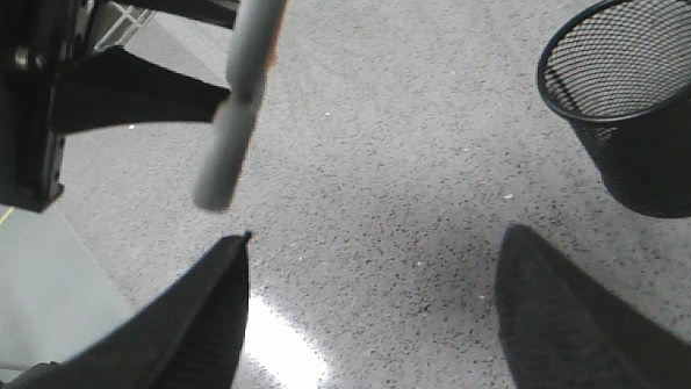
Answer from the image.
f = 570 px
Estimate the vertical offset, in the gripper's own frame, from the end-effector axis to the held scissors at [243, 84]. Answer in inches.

0.9 up

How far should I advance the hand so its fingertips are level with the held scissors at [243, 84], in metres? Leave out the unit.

0.057

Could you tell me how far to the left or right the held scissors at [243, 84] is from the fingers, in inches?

1.5 to the left

